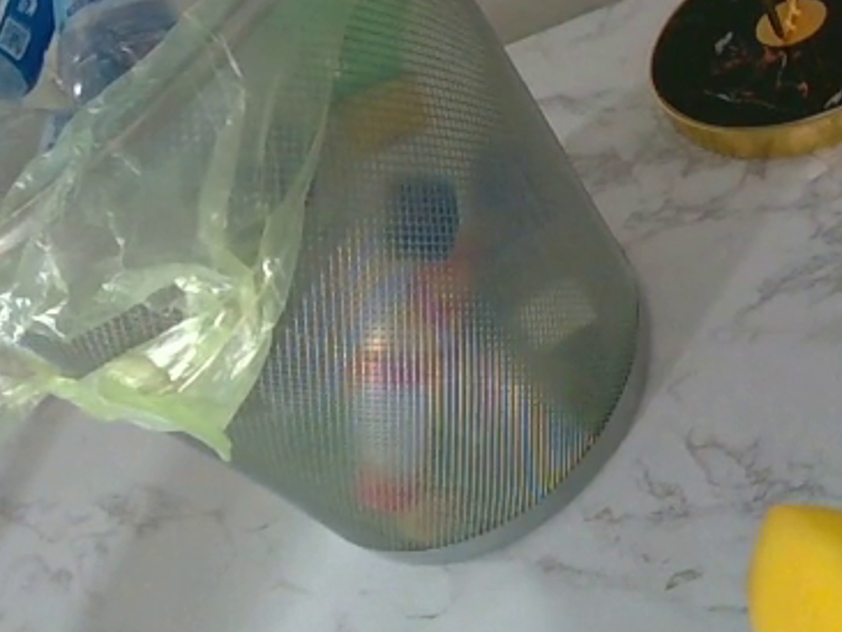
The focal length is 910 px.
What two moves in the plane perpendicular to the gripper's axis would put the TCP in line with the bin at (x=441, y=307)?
right by 3.8 centimeters, then down by 9.6 centimeters
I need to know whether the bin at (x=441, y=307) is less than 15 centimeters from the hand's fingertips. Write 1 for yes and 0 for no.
0
